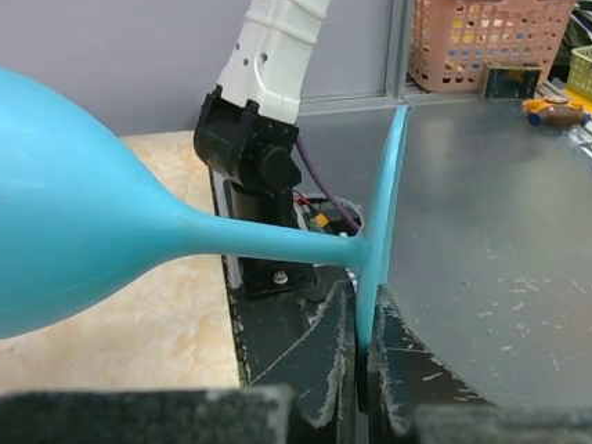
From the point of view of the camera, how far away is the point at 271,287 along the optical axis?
511 mm

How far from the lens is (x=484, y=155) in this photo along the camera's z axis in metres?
0.705

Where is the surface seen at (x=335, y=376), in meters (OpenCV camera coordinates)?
(0.006, 0.024, 0.084)

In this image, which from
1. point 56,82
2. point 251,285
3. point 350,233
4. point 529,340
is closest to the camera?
point 529,340

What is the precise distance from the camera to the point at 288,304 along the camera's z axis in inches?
19.73

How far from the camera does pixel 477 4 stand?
2.495 ft

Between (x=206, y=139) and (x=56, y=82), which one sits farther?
(x=56, y=82)

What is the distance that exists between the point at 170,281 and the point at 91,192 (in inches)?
16.43

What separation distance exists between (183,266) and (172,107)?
338mm

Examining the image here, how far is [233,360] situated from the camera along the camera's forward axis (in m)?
0.458

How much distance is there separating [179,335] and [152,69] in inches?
17.09

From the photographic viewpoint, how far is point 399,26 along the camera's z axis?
0.783m

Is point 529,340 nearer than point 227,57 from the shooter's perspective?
Yes

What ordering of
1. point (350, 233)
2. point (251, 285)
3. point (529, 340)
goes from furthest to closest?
point (350, 233), point (251, 285), point (529, 340)

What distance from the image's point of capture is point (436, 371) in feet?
0.277

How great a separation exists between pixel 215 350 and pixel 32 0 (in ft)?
1.658

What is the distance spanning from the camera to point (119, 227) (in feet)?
0.429

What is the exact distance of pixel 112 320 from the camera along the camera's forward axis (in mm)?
497

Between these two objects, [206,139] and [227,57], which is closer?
[206,139]

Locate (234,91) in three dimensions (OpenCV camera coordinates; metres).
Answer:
(-0.051, -0.110, 0.467)

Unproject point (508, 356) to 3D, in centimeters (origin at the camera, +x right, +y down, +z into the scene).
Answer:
(18.1, 11.5, 44.2)

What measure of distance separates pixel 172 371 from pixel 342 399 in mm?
404

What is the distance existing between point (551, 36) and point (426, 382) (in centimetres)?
88.7
